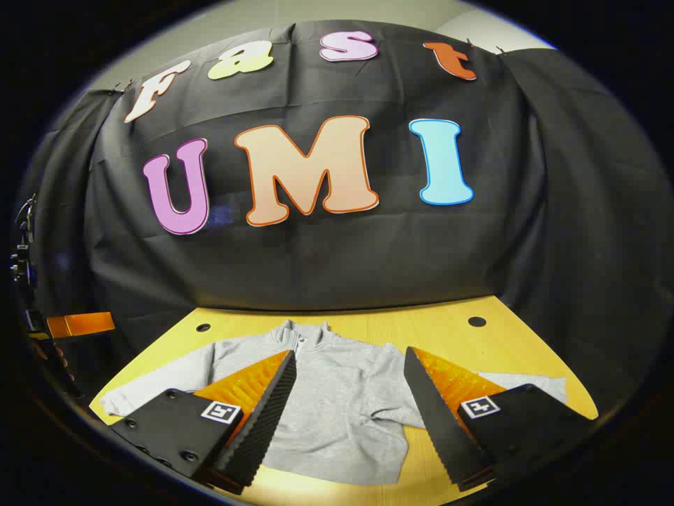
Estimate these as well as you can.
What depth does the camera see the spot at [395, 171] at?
Approx. 568 mm
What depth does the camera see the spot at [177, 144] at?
Approx. 495 mm
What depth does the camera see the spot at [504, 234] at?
Approx. 584 mm
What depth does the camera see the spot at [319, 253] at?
Approx. 626 mm
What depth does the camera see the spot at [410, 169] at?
Approx. 565 mm
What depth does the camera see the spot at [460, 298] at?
Approx. 646 mm
